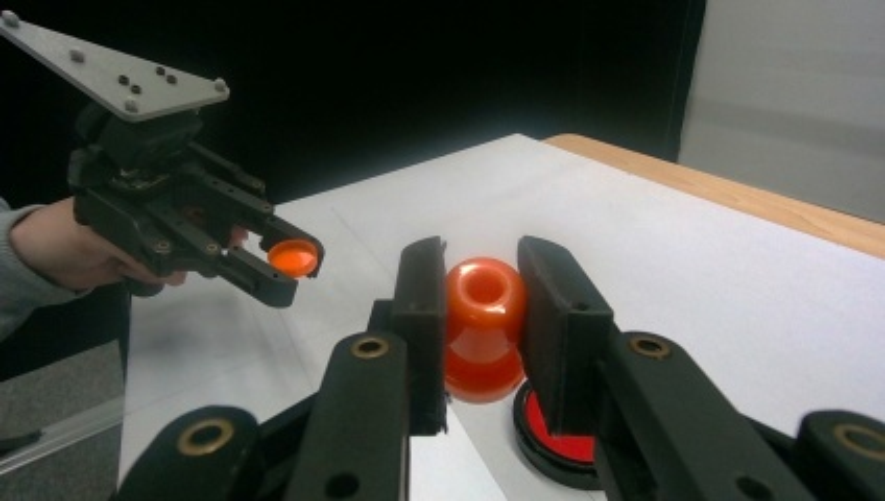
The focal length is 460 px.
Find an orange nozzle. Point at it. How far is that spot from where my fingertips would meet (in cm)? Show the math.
Where the fingertips would meet: at (477, 276), depth: about 11.2 cm
Orange nozzle: at (293, 257), depth: about 25.2 cm
Forward = object depth - fingertip depth = 25.2 - 11.2 = 14.0 cm
Right of the fingertips: about -9.1 cm
Down from the fingertips: about -0.2 cm
Distance = sqrt(forward^2 + right^2 + down^2) = sqrt(14.0^2 + (-9.1)^2 + (-0.2)^2) = 16.7 cm
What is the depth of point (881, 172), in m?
1.270
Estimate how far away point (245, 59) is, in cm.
77.2
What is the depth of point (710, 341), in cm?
28.2
